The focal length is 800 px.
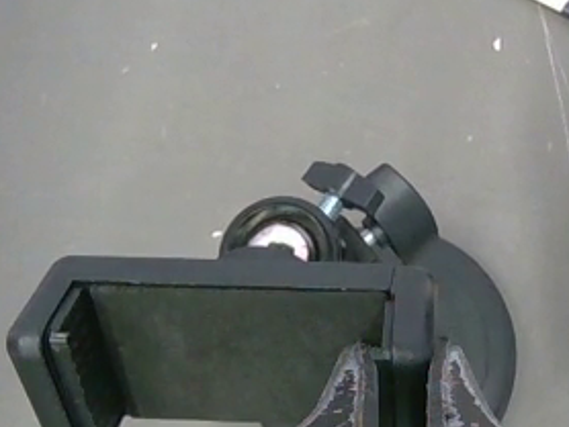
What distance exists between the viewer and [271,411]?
6.15 inches

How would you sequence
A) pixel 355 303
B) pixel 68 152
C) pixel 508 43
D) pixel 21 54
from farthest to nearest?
pixel 21 54 → pixel 68 152 → pixel 508 43 → pixel 355 303

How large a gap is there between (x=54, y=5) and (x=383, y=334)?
1.141 ft

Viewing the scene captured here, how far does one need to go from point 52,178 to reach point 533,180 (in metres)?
0.22

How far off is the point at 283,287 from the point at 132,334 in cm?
3.0

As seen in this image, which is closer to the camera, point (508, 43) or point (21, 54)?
point (508, 43)

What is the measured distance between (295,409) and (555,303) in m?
0.21

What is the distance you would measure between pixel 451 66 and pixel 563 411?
0.558 feet

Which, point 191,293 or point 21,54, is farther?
point 21,54

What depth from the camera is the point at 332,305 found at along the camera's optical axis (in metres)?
0.14

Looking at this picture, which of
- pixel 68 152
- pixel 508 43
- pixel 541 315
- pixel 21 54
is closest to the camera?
pixel 541 315

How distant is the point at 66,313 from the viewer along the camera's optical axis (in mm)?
144

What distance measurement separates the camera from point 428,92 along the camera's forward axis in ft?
1.24

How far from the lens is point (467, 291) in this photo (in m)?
0.33

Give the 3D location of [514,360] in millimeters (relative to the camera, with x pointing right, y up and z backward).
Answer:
(95, -61, -322)

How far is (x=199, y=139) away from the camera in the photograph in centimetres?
39.3

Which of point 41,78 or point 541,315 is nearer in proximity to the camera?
point 541,315

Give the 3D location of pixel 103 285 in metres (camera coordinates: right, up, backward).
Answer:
(-0.031, -0.013, -0.149)

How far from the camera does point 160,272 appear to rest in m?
0.15

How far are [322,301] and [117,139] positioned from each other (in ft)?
0.91

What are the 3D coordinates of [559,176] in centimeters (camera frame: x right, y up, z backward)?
(12.4, 1.7, -34.9)

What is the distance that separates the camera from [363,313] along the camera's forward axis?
14.1 cm

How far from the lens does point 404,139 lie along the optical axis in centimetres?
37.1
